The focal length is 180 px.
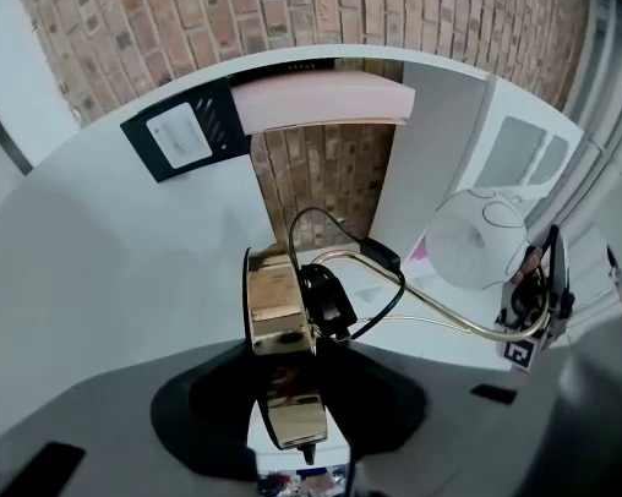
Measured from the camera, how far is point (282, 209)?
29.14 inches

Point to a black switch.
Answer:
(327,296)

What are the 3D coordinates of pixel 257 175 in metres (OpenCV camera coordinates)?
(-0.178, -0.251, 0.587)

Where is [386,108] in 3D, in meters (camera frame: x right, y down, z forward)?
(0.094, -0.166, 0.185)

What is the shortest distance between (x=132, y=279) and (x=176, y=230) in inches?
4.02

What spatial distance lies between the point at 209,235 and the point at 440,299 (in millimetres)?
1347

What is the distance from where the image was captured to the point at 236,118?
155mm

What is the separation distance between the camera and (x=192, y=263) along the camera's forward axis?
26.3 cm

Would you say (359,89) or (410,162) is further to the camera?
(410,162)

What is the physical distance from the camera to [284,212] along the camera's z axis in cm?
75.4

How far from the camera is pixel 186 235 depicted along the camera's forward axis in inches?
9.88

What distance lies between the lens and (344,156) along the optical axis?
23.42 inches

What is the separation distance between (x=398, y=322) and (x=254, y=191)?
1.036 metres

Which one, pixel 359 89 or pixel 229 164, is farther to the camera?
pixel 229 164

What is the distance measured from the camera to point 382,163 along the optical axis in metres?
0.644

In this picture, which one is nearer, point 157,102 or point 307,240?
point 157,102

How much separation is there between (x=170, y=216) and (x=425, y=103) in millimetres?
560

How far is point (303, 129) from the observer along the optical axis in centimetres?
49.2
